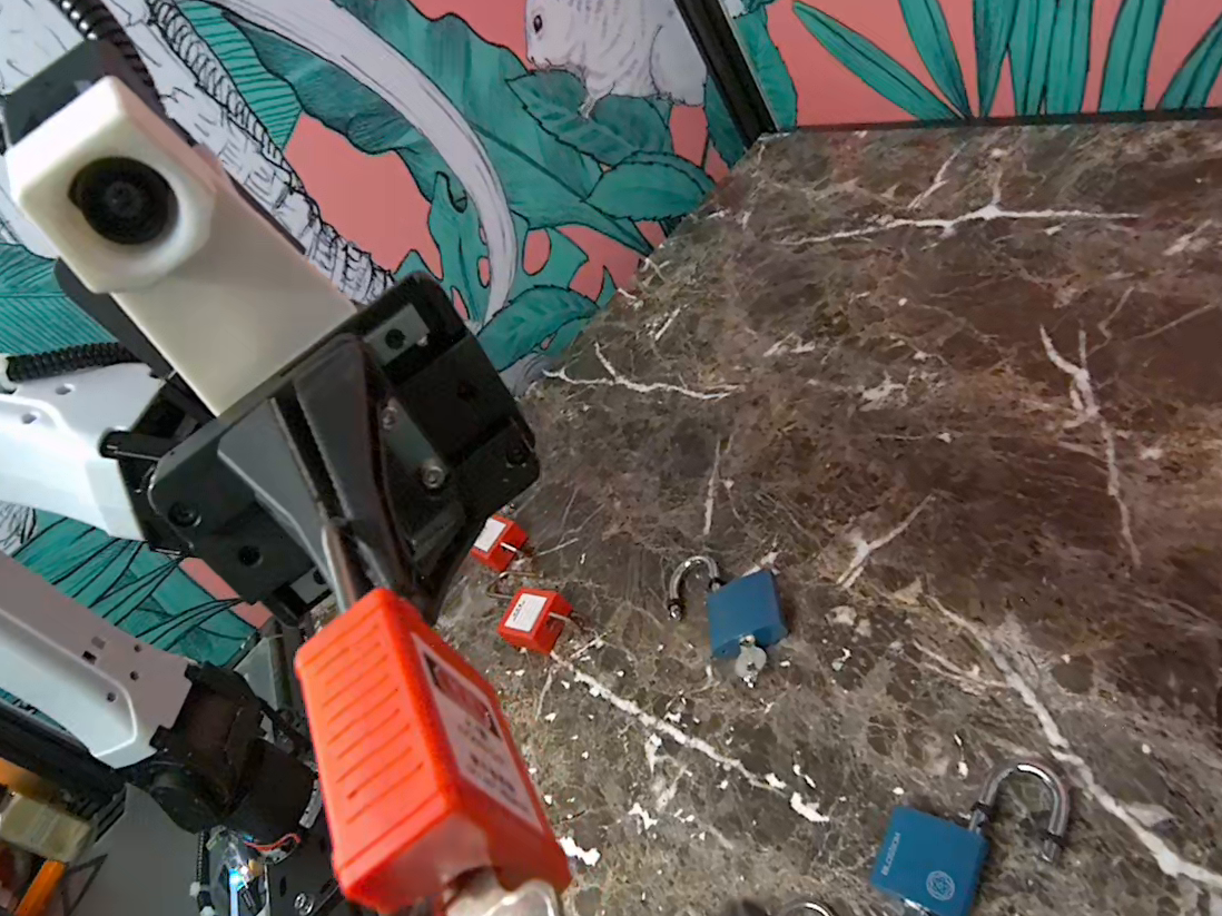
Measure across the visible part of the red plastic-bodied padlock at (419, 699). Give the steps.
Physical size ≈ 4.5 cm
Edges: (401, 598), (453, 881)
Size in pixels = √((453 − 401)² + (881 − 598)²) = 288 px
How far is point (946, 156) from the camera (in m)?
0.604
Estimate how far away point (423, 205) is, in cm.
77.3
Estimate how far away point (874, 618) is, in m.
0.402
